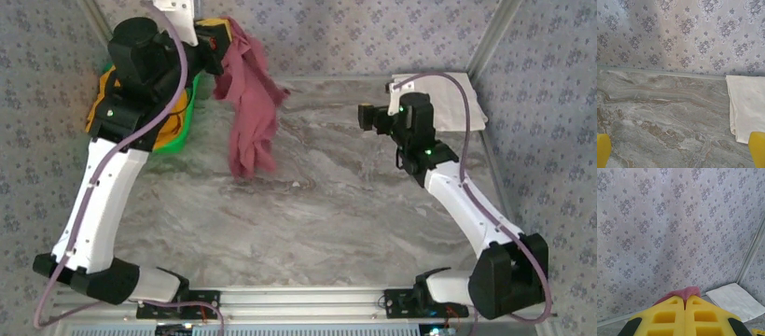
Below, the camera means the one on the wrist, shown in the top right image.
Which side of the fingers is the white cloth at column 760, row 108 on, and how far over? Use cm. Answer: 23 centimetres to the right
